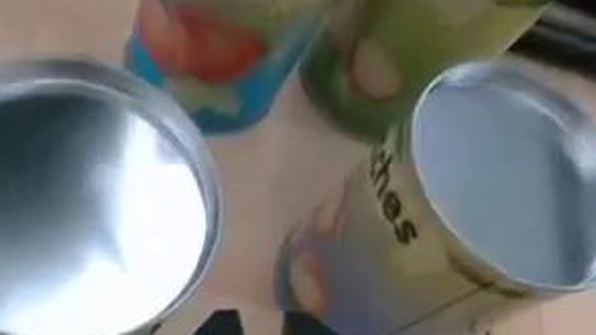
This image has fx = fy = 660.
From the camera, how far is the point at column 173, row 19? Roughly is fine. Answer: I'd say 23 cm.
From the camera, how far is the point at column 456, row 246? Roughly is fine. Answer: I'd say 17 cm.
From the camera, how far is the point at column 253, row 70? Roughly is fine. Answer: I'd say 24 cm.
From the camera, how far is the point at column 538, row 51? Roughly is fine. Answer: I'd say 44 cm.
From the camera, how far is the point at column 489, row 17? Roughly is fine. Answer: I'd say 24 cm.
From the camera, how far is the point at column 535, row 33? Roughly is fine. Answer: I'd say 43 cm.
